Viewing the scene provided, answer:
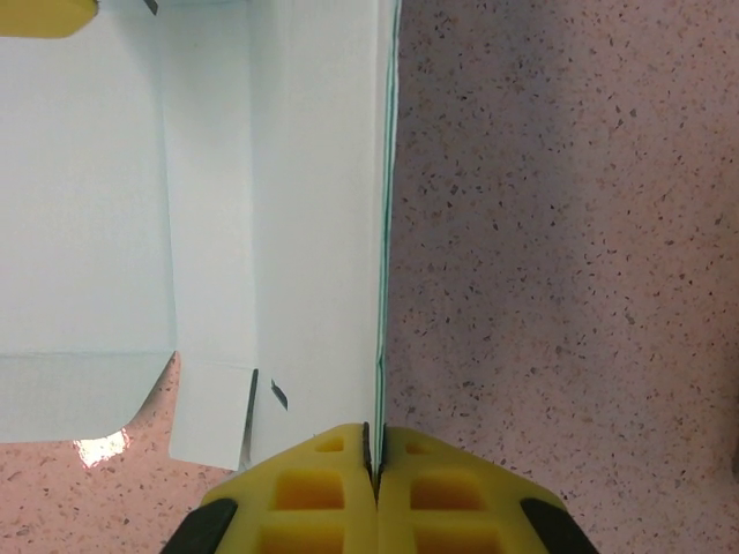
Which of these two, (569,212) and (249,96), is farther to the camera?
(569,212)

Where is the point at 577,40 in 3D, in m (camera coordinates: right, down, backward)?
(0.105, -0.122, -0.226)

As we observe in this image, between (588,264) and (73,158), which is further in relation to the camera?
(588,264)

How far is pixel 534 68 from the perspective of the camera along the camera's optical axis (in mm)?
224

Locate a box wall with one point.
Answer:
(313, 208)

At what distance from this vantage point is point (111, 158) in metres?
0.189

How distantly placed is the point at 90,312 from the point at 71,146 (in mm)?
71

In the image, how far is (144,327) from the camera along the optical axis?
20.3cm

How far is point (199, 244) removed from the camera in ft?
0.661

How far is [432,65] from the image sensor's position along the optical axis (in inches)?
8.52

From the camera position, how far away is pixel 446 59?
21.7 cm

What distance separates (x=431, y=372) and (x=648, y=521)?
158 millimetres

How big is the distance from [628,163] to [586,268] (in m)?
0.060

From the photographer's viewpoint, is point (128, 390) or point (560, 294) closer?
point (128, 390)

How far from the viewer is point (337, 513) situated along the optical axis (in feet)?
0.196

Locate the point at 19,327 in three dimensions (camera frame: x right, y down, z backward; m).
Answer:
(-0.155, 0.020, -0.197)

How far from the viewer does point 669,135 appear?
9.37 inches

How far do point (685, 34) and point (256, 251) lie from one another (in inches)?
9.73
